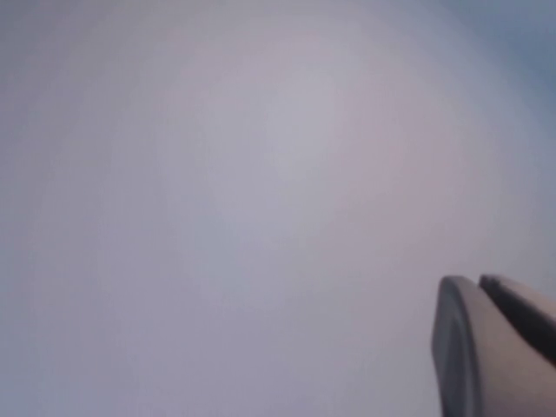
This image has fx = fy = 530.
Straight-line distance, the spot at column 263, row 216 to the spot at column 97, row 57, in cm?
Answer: 28.8
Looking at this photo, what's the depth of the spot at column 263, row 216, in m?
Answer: 0.652
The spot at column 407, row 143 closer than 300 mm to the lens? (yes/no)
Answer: No
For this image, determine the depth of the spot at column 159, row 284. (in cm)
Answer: 60.3
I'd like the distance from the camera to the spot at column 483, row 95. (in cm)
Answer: 77.2
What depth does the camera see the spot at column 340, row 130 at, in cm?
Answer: 70.8
